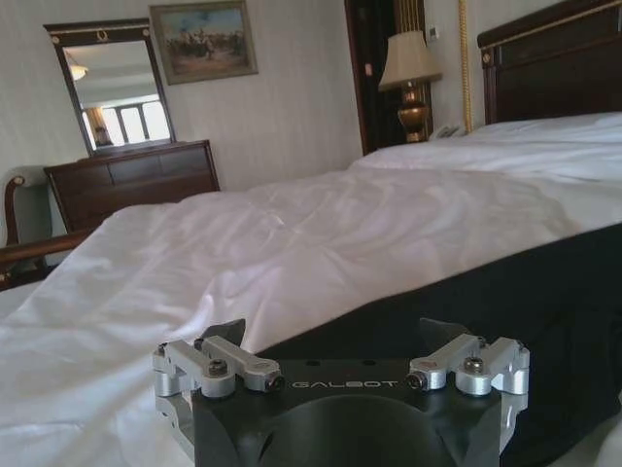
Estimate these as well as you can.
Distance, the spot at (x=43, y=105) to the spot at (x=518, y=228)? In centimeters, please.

357.4 centimeters.

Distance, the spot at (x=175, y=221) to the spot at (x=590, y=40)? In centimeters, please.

191.7 centimeters.

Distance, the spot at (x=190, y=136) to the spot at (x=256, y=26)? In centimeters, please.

115.4 centimeters.

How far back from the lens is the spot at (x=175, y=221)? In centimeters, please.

114.9 centimeters.

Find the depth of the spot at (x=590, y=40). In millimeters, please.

1689 millimeters.

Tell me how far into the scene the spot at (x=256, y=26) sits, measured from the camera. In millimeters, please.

3426 millimeters.

